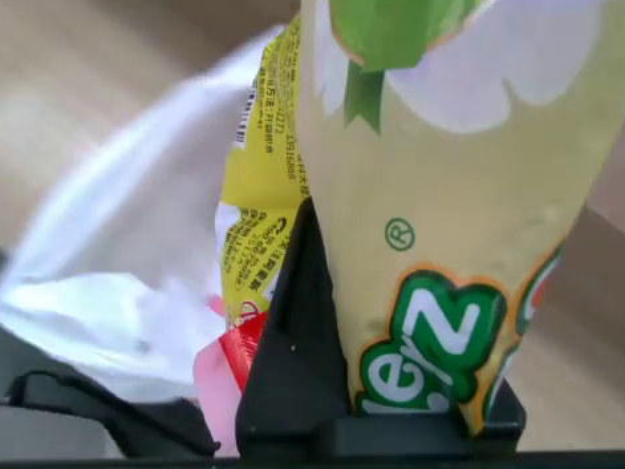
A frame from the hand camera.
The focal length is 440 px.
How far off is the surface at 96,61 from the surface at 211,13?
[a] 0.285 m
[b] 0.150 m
[b] 0.150 m
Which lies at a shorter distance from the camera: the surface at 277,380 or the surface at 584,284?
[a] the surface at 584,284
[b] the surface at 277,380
[b] the surface at 277,380
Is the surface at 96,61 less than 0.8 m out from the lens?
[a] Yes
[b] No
[a] Yes
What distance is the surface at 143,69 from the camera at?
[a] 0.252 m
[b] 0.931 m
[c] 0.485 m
[c] 0.485 m
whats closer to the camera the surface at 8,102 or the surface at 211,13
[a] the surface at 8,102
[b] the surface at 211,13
[a] the surface at 8,102
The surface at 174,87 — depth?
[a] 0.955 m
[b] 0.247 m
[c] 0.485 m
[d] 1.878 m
[c] 0.485 m
